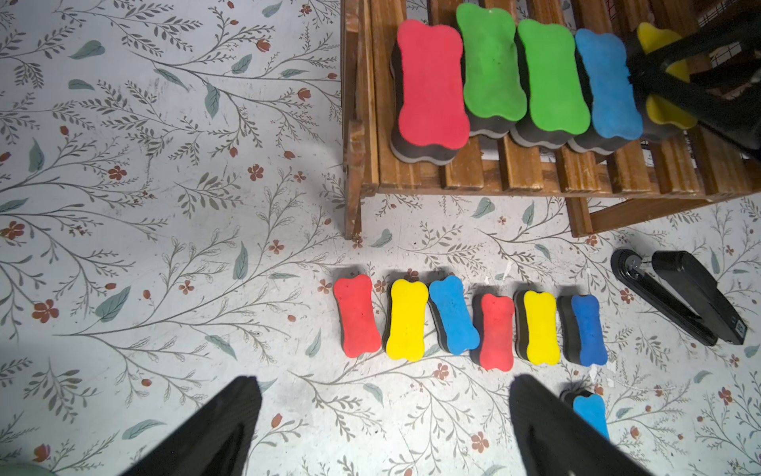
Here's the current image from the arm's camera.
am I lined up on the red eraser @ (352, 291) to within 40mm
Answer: Nope
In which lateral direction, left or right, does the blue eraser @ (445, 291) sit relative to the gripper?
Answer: My answer: right.
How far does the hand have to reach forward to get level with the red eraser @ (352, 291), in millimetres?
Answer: Looks like 145mm.
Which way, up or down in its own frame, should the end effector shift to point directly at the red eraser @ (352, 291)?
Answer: Shift down.
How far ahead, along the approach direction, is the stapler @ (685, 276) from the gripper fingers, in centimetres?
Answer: About 17.0cm, forward only.
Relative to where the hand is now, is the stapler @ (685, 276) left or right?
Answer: It's right for the stapler @ (685, 276).
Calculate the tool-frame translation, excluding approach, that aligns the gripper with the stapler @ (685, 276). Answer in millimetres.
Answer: Move 322mm right and 72mm down.
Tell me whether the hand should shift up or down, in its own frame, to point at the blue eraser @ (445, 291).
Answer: You'd move down.
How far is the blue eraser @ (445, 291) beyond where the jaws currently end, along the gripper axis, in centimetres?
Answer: 15.9cm forward.
